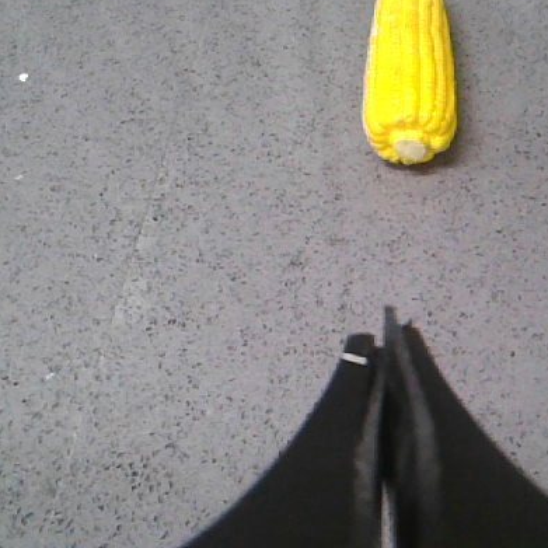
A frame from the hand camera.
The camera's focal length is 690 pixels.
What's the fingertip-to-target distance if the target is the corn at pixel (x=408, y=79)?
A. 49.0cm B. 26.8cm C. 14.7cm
B.
